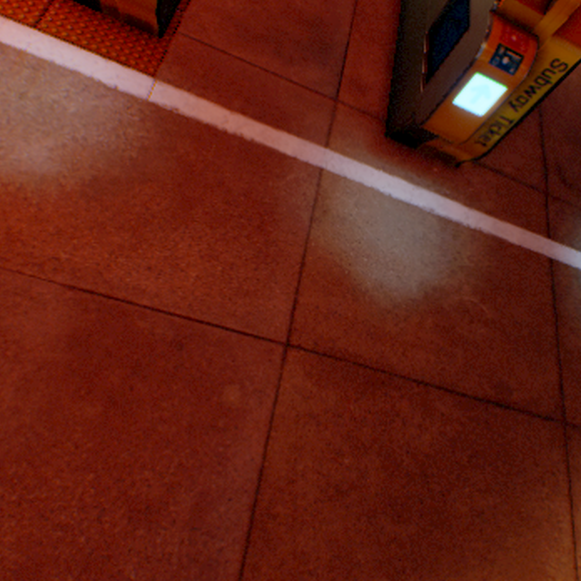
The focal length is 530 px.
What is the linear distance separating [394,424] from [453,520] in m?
0.45

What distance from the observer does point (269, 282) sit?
93.7 inches

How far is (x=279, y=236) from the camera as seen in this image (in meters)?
2.49

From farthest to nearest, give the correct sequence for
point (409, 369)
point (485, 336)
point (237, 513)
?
point (485, 336), point (409, 369), point (237, 513)

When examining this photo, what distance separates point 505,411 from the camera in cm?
249

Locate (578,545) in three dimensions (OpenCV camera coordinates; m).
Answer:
(1.31, 1.16, 2.33)

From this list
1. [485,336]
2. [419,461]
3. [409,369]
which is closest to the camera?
[419,461]

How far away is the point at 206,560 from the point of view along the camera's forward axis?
6.23ft

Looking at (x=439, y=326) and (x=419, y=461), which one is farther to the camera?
(x=439, y=326)

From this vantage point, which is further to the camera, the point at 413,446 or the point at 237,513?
the point at 413,446

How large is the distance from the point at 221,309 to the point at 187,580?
955 mm

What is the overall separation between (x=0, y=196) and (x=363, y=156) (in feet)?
5.48

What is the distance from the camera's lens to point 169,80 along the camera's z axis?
104 inches

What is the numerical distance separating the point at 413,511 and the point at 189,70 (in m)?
2.29

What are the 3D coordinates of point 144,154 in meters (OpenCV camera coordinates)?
(-0.63, -0.61, 2.44)

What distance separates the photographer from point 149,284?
2.21m

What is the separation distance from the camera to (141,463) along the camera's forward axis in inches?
77.1

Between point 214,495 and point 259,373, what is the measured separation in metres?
0.47

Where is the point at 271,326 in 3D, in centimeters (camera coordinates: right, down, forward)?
(-7, 15, 230)

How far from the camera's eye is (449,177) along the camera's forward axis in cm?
301

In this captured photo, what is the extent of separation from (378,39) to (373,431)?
8.05 feet

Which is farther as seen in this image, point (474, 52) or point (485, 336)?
point (485, 336)

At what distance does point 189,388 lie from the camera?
2103 millimetres
